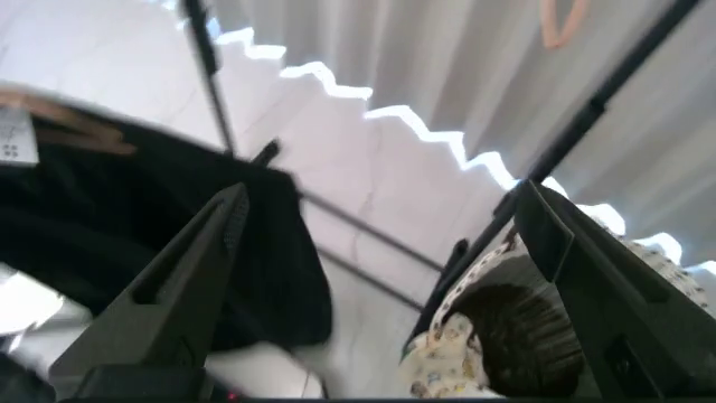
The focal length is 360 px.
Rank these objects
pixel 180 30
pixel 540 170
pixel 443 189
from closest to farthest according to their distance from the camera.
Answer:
pixel 540 170, pixel 443 189, pixel 180 30

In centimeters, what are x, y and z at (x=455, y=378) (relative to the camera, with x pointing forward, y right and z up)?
(49.1, 13.4, -24.1)

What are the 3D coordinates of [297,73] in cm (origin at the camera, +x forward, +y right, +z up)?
(145.2, -24.4, 51.8)

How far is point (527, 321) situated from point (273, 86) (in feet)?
3.88

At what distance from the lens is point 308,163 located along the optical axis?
124.7 cm

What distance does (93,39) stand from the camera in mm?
1420

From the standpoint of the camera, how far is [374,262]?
3.554 ft

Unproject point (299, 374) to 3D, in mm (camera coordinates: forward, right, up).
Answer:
(651, -106, -312)

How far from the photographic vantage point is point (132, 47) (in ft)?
4.67

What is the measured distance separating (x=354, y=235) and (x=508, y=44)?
0.71 metres

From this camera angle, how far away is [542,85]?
3.450 ft

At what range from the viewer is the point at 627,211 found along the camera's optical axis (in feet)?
3.91

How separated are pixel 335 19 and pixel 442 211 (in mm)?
774

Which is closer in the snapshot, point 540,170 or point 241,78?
point 540,170

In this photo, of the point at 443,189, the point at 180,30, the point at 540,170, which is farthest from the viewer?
the point at 180,30

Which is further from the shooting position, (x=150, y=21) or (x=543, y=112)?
(x=150, y=21)

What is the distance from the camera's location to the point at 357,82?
141.5 cm

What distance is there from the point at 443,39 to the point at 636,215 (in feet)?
2.81

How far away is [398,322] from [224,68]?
3.817 ft

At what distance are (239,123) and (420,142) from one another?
65.9 cm

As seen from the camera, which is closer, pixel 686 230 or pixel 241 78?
pixel 686 230

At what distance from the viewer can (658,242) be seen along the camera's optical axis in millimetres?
1193

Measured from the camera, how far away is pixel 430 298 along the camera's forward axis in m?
1.04
